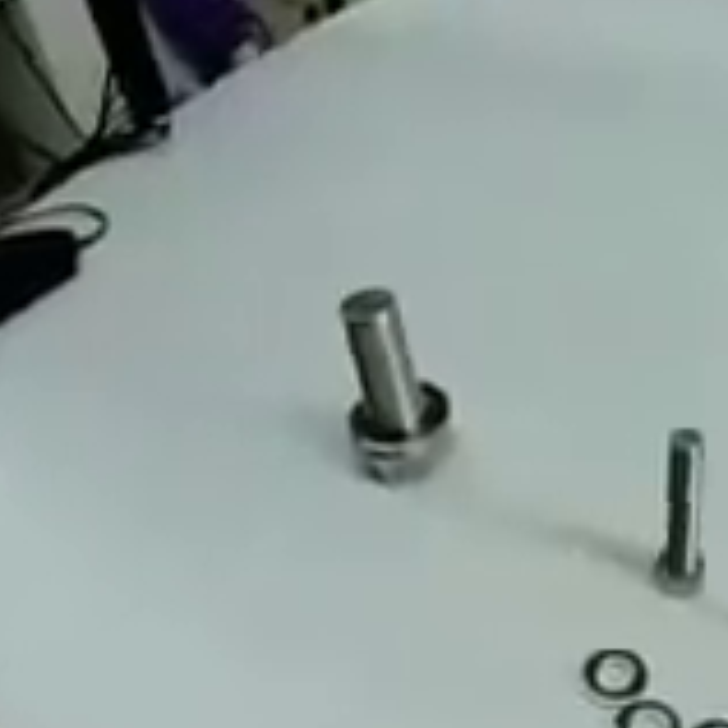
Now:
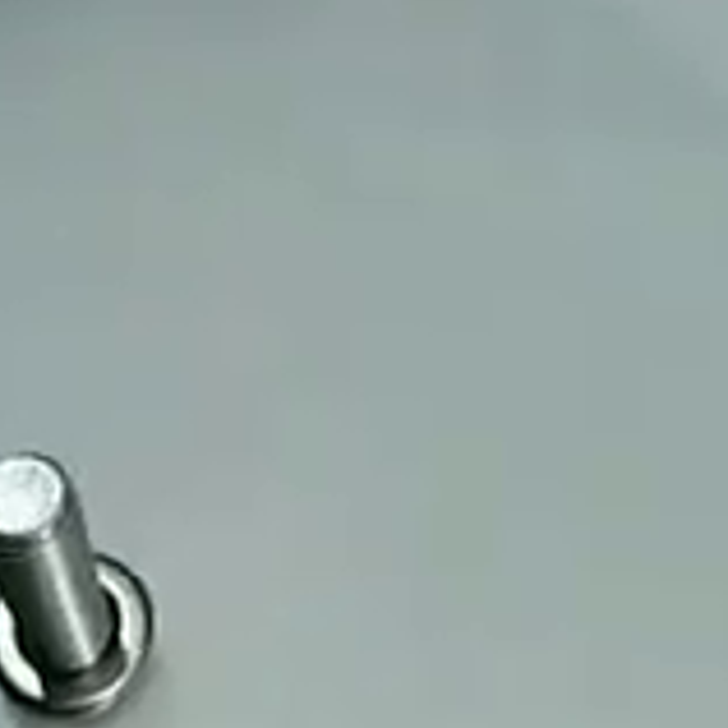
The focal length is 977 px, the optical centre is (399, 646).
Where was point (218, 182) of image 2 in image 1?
[370, 224]
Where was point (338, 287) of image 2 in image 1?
[473, 250]
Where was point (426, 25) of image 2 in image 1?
[451, 103]
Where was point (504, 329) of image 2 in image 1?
[582, 239]
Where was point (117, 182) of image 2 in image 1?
[304, 244]
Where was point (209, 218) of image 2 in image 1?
[375, 243]
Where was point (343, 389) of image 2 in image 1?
[501, 294]
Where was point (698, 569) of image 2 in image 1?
out of view
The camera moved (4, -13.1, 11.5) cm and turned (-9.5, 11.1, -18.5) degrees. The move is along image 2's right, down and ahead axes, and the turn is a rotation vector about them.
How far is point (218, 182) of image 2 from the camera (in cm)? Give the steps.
In image 1: (370, 224)
Lens distortion: too large to triangulate
Estimated depth ≈ 28.2 cm
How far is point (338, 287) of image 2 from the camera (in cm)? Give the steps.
In image 1: (473, 250)
Lens distortion: too large to triangulate
Estimated depth ≈ 26.6 cm
